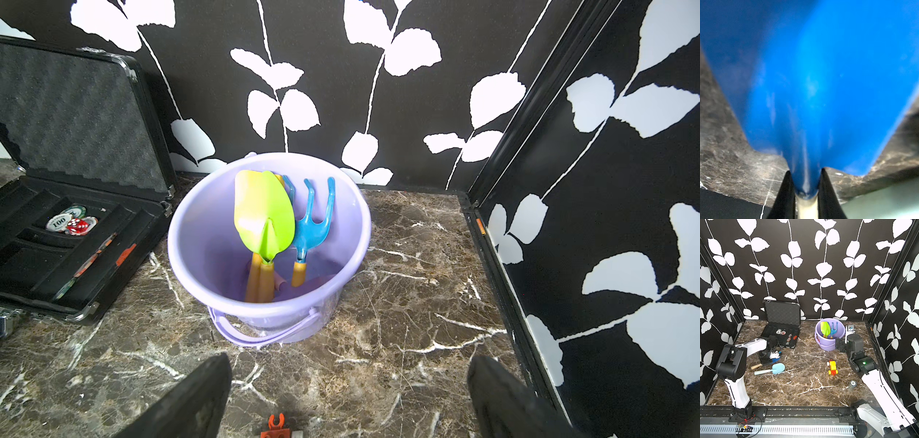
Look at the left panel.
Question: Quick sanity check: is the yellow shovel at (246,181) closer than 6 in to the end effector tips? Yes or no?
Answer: no

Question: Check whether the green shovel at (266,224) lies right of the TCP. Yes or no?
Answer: no

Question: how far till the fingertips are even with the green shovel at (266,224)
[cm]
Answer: ~22 cm

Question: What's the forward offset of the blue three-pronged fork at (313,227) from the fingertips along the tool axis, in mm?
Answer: ~245 mm

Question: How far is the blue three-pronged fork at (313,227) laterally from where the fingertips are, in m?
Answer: left: 0.05 m

